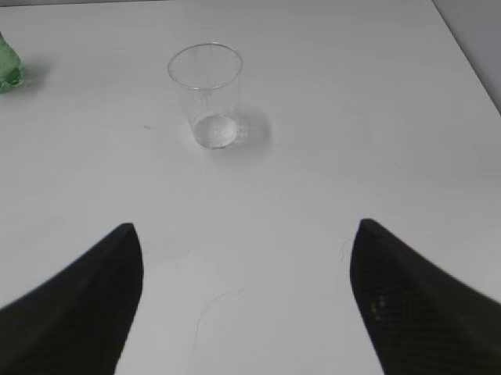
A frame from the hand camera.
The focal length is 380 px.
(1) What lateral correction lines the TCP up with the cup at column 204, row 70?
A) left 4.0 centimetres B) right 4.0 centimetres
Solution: A) left 4.0 centimetres
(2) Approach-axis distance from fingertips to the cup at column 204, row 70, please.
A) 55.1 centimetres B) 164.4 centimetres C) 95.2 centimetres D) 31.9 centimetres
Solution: D) 31.9 centimetres
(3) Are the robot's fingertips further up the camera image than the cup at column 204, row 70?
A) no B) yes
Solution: A) no
